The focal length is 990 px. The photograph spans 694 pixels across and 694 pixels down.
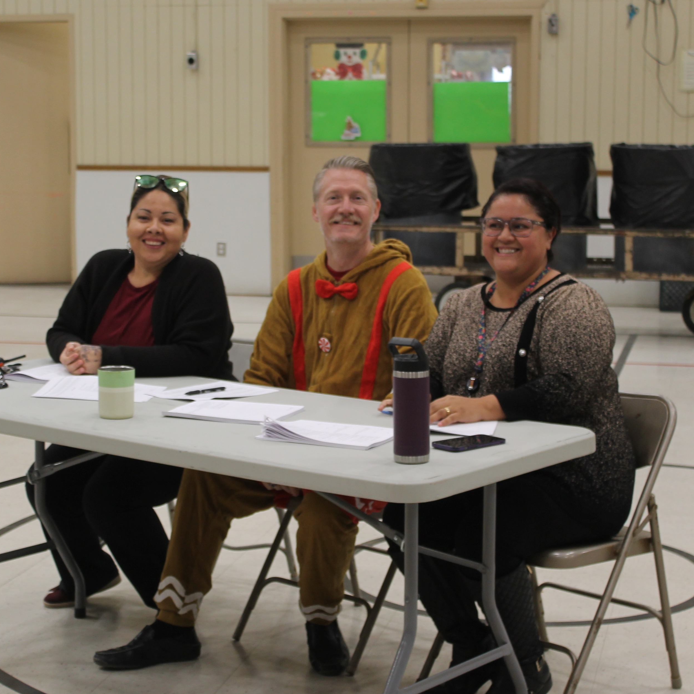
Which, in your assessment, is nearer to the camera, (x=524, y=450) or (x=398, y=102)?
(x=524, y=450)

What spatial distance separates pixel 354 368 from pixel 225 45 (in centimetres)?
788

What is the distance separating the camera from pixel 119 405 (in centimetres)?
205

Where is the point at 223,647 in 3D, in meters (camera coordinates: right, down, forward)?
(-0.31, 0.76, 2.50)

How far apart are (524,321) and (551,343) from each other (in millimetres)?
94

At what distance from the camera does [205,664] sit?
2.39m

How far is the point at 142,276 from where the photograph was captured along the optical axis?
9.37 feet

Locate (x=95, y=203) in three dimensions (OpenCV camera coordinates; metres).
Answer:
(-2.58, -1.47, 10.20)

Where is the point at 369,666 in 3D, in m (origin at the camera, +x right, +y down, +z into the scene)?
(0.06, 0.77, 2.38)

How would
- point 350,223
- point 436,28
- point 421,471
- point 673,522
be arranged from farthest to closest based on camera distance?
point 436,28 > point 673,522 > point 350,223 > point 421,471

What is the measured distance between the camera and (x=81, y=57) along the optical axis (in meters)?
9.99

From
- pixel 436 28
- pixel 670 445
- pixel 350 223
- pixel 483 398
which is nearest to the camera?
pixel 483 398

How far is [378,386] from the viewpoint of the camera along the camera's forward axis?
254 centimetres

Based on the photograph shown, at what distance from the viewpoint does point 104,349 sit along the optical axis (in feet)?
8.59

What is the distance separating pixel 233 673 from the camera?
2347 mm

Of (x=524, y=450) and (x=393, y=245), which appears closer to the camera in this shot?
(x=524, y=450)

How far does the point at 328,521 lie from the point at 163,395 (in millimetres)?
487

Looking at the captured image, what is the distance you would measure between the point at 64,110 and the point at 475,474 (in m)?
10.4

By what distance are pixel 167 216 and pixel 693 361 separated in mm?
4816

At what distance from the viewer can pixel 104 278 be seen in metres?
2.87

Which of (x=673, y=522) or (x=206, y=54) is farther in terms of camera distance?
(x=206, y=54)

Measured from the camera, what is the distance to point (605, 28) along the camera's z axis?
9111 millimetres

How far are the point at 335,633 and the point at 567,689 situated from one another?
581 millimetres
